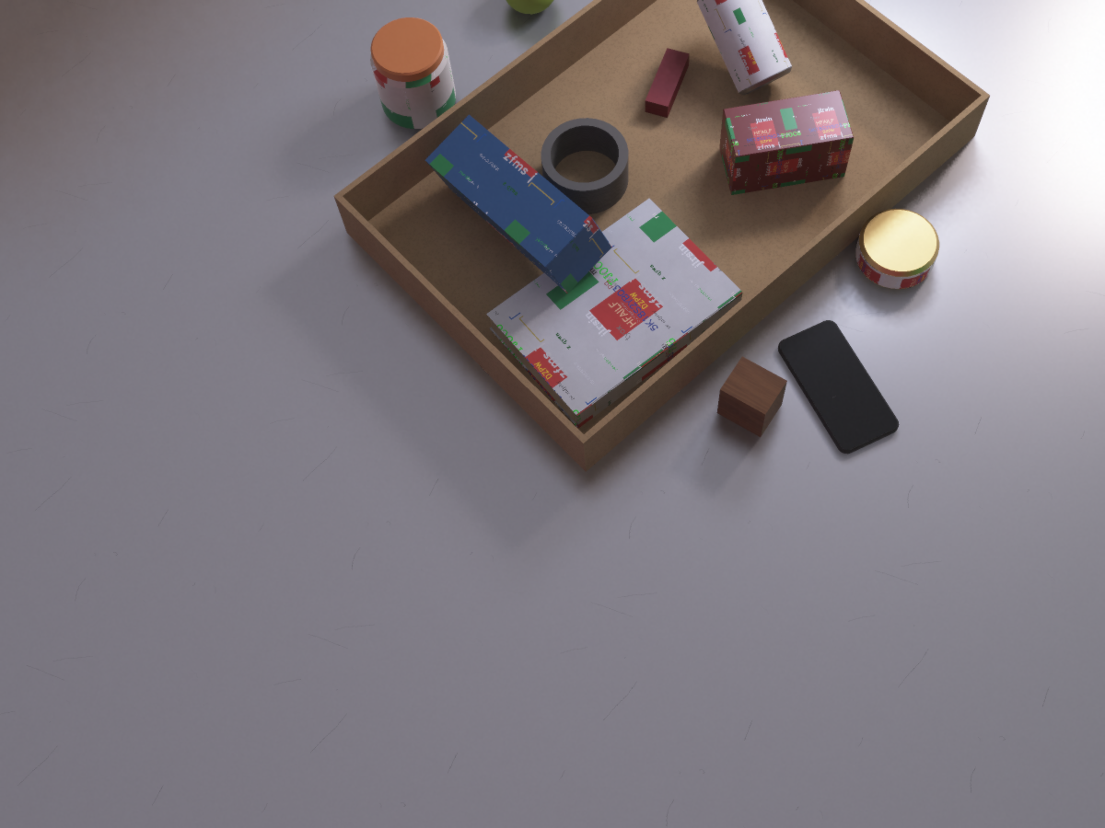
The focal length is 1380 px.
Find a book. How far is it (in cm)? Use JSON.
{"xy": [615, 315], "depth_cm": 145.5}
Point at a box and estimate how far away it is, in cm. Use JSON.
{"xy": [785, 142], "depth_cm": 148.3}
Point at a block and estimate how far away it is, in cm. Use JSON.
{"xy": [667, 83], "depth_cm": 158.9}
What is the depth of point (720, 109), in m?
1.60
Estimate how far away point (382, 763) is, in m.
1.31
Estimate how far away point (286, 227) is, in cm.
156.6
